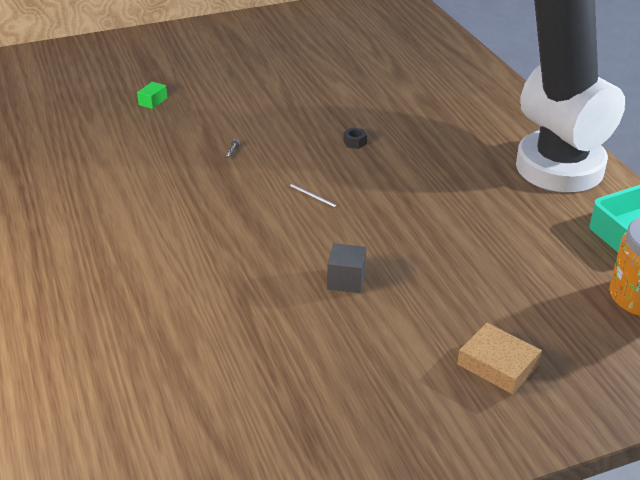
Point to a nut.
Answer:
(355,138)

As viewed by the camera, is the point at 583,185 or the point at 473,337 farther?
the point at 583,185

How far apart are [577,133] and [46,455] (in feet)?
2.576

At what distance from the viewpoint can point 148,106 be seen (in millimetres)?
1492

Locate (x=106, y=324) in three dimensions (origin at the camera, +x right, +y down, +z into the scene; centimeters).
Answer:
(-25.4, 10.1, 108.9)

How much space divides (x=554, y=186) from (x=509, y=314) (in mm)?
275

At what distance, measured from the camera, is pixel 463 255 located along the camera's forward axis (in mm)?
1191

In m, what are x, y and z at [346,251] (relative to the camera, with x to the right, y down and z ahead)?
(0.033, 0.014, 1.131)

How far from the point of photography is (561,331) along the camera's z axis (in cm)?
107.8

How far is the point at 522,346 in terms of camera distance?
3.361 feet

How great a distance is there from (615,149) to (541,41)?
82.55 inches

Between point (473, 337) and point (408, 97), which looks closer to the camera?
point (473, 337)

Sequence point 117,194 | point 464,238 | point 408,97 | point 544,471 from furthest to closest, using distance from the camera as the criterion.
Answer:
point 408,97, point 117,194, point 464,238, point 544,471

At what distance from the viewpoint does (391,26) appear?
5.703 feet

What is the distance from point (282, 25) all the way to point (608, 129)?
714 mm

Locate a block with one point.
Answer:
(346, 268)

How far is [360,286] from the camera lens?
1.124 meters

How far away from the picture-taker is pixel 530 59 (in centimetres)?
369.0

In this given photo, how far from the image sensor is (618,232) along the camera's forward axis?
1.184 m
